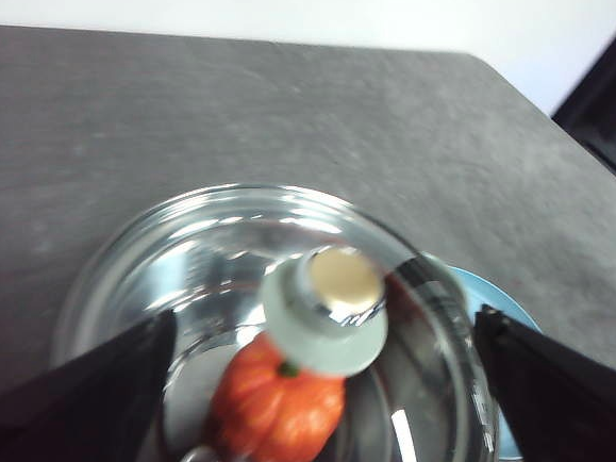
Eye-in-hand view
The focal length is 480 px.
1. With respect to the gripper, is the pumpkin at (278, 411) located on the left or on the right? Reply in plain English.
To bring the tool in line with the pumpkin at (278, 411), nudge it left.
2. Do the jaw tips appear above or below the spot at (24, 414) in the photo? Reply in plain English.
In the photo, the jaw tips are above the spot at (24, 414).
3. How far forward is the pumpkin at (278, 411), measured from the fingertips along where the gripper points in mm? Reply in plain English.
Along where the gripper points, the separation between its tips and the pumpkin at (278, 411) is 102 millimeters.
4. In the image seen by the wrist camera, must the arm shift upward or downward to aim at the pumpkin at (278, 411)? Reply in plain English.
To line up on the pumpkin at (278, 411), the camera view shows the gripper should go down.
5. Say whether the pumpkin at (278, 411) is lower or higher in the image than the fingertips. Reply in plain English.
The pumpkin at (278, 411) is lower in the image.
